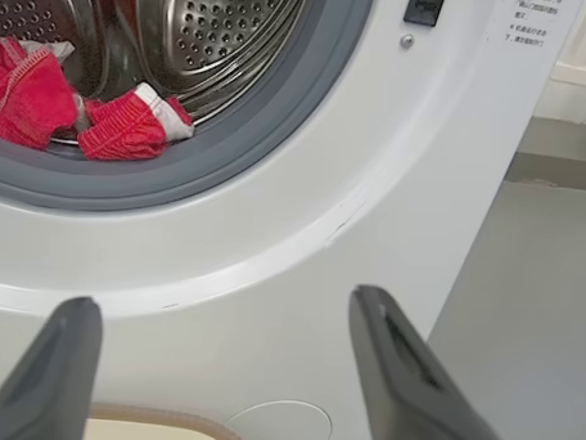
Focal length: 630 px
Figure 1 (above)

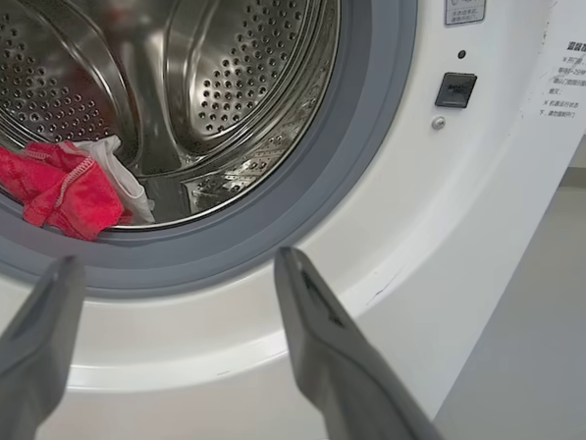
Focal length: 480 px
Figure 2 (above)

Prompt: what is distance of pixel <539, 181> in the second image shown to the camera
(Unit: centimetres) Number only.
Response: 34.2

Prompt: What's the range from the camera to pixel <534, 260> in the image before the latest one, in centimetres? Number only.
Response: 104.7

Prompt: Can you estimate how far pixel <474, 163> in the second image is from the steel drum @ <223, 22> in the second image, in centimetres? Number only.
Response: 31.4

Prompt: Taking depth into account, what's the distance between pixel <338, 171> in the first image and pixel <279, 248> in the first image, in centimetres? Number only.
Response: 6.7

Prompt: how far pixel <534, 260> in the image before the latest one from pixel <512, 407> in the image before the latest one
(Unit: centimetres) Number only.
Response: 36.6

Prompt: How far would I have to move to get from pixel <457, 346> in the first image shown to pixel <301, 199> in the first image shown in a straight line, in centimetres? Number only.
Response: 47.4

